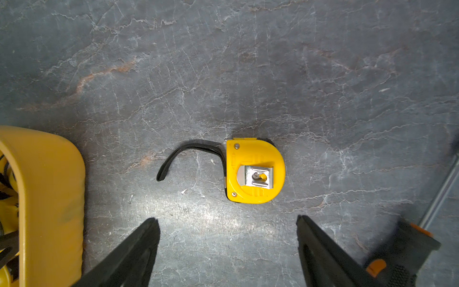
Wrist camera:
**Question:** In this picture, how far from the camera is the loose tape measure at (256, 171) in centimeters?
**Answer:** about 14.8 centimetres

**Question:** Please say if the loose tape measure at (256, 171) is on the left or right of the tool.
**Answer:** right

